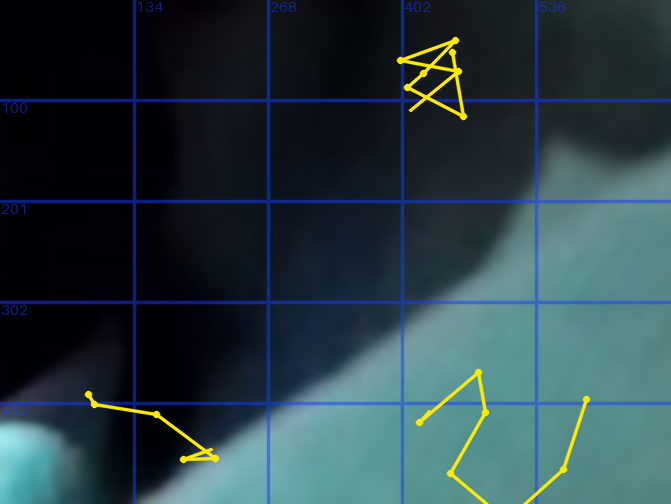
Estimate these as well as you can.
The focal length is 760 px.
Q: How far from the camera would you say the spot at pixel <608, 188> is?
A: 6.0 cm or so.
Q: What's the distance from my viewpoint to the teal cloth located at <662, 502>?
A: I'd estimate 3.9 cm.
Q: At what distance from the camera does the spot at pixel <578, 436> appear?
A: 4.0 cm, roughly.
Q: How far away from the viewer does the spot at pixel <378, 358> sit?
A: The depth is 4.7 cm.
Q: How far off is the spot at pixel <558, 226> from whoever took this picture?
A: Somewhere near 5.9 cm.
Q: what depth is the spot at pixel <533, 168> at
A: Approximately 6.1 cm.
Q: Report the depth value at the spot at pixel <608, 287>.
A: Looks like 4.5 cm.
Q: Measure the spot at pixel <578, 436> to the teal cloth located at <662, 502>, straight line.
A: Best guess: 0.5 cm.
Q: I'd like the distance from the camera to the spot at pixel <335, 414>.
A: It's about 4.3 cm away.
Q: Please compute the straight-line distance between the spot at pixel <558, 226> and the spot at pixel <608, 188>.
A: That's roughly 0.5 cm.
